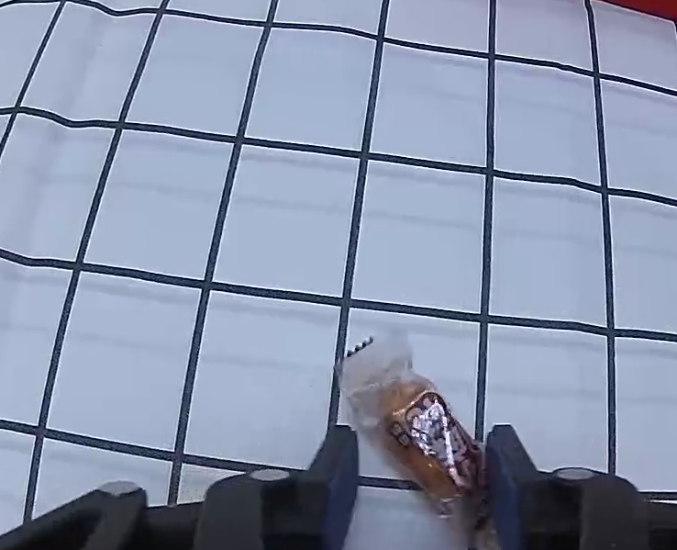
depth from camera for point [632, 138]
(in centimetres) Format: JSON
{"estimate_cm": 20.8}
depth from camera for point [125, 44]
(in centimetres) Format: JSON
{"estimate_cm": 21.1}
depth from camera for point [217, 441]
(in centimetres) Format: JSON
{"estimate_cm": 16.7}
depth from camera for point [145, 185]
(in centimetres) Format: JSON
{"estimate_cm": 19.3}
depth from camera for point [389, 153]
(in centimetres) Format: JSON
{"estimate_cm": 20.0}
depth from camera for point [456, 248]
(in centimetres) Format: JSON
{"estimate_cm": 19.0}
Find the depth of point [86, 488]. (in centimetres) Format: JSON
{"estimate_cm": 15.9}
